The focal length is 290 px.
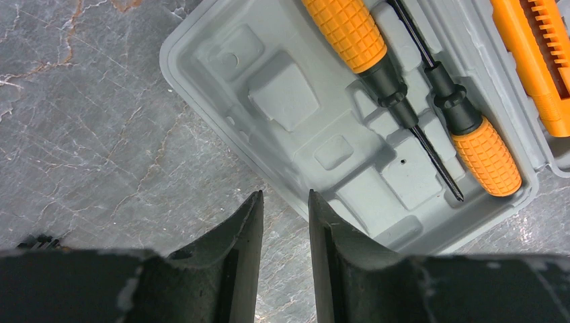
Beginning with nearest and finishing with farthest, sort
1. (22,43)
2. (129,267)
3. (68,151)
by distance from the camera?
1. (129,267)
2. (22,43)
3. (68,151)

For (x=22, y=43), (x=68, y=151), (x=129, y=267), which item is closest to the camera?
(x=129, y=267)

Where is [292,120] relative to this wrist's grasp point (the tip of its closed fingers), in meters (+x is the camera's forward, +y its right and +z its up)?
(0.003, 0.004, 0.040)

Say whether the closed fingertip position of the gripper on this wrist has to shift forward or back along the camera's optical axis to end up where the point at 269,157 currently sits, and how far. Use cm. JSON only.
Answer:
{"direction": "forward", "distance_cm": 2.0}

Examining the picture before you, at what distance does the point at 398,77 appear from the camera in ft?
0.481

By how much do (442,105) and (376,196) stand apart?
0.062 m

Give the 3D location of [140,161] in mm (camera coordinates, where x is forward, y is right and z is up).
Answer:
(173, -89, 1)

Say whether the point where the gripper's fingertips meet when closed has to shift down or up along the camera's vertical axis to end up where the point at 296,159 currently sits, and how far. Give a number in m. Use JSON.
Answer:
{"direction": "up", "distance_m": 0.020}

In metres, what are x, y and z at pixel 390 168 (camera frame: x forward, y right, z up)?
(0.166, 0.057, -0.003)

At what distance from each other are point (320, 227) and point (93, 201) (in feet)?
0.517

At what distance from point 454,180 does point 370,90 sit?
3.08 inches

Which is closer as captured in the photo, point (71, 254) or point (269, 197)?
point (71, 254)

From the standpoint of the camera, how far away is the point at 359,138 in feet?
0.546

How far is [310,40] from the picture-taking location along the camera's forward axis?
0.498ft

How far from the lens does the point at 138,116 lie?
162mm

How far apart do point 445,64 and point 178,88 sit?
0.448 ft

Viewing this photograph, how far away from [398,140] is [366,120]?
0.068ft

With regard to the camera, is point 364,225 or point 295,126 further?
point 364,225

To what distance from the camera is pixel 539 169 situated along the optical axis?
0.171m

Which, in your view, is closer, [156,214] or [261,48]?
[261,48]

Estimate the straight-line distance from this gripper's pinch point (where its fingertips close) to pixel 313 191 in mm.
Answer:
15

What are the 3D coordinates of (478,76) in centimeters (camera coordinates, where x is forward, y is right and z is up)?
(14.4, 9.4, 4.3)

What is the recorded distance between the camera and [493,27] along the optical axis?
0.135m

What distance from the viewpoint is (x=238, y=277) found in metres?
0.068

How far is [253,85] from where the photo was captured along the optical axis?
15.0 centimetres

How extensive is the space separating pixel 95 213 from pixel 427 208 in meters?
0.217

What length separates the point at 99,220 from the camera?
0.187 m
